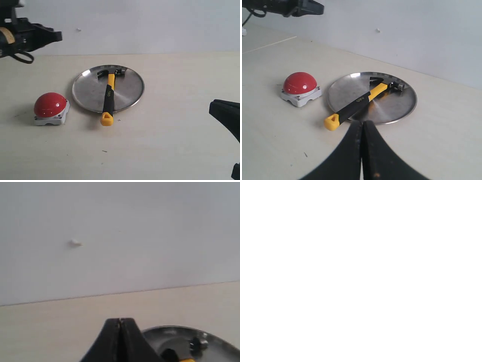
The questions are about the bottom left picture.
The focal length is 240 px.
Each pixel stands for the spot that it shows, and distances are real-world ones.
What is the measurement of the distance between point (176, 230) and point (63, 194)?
0.21 m

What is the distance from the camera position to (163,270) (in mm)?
509

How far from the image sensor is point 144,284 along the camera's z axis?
51.7cm

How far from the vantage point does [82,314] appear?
456 millimetres

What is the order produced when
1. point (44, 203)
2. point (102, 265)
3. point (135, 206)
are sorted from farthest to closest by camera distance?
point (102, 265)
point (135, 206)
point (44, 203)

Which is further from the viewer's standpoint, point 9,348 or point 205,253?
point 205,253

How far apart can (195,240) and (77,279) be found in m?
0.24

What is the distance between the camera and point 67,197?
13.69 inches

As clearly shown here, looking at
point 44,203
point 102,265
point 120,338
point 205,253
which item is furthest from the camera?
point 205,253

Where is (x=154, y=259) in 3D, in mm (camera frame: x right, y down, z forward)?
(66, -25, 480)

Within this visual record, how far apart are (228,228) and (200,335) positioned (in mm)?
216

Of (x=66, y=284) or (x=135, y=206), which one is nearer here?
(x=135, y=206)

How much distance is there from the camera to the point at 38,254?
0.40 metres

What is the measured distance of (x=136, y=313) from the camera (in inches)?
18.71

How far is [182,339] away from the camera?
0.42m

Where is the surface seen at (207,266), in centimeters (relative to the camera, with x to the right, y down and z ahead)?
(19.2, -1.1, 54.0)

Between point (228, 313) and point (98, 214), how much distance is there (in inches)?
13.10

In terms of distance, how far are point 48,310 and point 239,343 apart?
35.0cm

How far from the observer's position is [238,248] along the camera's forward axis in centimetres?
53.3

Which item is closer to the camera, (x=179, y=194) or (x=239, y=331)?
(x=179, y=194)

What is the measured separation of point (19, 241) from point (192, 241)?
0.31m

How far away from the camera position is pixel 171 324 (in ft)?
1.52

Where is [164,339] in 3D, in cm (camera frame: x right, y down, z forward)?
(7.5, 11.4, 41.8)
